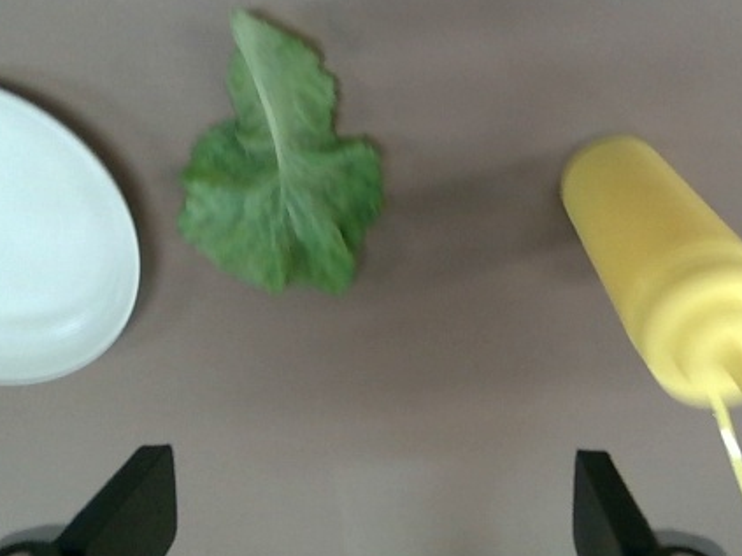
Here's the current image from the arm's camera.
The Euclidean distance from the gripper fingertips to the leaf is 252 mm.
